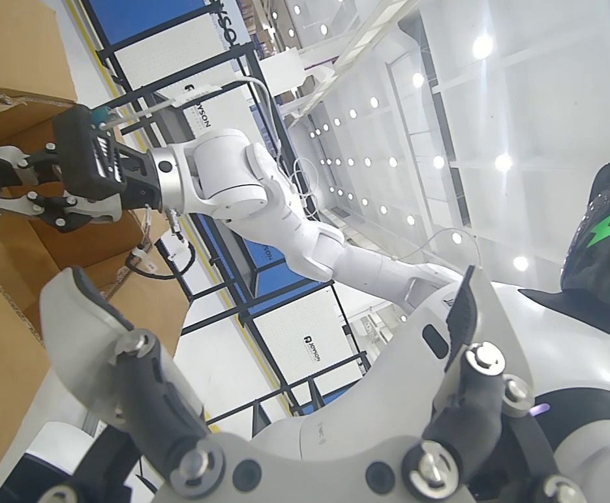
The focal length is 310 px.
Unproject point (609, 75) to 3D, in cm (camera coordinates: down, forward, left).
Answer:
(-240.7, 383.1, -413.5)

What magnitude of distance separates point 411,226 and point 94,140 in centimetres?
725.3

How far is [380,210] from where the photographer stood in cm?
733.1

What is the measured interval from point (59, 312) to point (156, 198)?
27.6cm

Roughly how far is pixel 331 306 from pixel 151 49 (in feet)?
9.966

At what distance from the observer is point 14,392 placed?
7.43 inches

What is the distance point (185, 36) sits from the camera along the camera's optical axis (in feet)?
8.852

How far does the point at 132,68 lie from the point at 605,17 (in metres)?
5.692

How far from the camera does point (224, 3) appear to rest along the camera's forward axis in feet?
9.730

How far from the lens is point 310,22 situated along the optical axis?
650.7 cm

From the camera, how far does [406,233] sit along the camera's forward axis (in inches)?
280.76

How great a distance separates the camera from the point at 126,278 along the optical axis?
0.396 m

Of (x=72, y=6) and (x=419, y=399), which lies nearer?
(x=419, y=399)

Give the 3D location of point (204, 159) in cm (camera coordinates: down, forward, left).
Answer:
(-10.8, 36.9, 11.8)

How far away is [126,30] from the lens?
263.9 centimetres

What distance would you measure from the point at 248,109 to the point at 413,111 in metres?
4.176

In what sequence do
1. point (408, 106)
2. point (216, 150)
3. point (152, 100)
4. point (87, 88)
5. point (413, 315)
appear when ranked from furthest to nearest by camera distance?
point (408, 106) → point (87, 88) → point (152, 100) → point (413, 315) → point (216, 150)

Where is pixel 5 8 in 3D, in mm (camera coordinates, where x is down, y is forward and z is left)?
(-251, 297, 311)

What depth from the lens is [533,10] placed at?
3848 millimetres

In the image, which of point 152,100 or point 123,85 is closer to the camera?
point 152,100

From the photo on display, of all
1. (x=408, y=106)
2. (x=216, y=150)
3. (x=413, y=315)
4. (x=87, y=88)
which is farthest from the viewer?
(x=408, y=106)

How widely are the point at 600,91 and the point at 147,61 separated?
5.588 m

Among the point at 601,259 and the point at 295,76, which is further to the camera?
the point at 295,76
